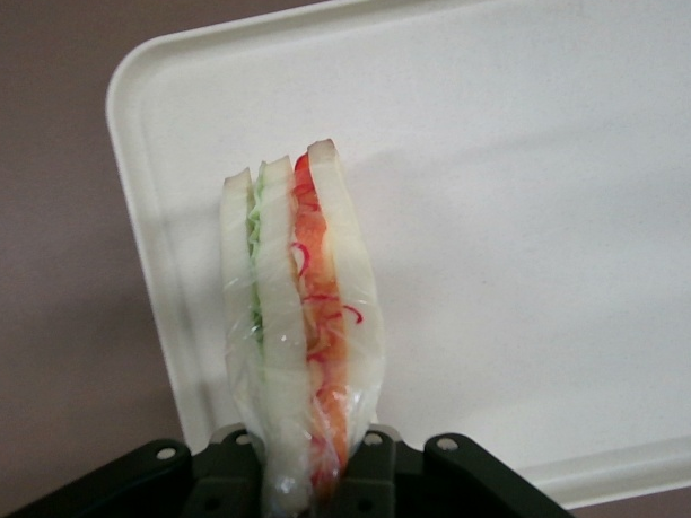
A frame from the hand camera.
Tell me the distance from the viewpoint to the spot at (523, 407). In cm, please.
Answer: It's roughly 22.9 cm from the lens.
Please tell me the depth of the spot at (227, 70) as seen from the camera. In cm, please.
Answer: Roughly 21.4 cm from the viewpoint.
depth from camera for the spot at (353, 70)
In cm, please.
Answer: 21.5 cm from the camera.
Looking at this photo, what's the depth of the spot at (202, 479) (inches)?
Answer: The depth is 3.7 in.
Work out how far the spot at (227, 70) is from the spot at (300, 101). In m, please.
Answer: Approximately 0.039 m.
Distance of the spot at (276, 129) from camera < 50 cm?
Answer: Yes.
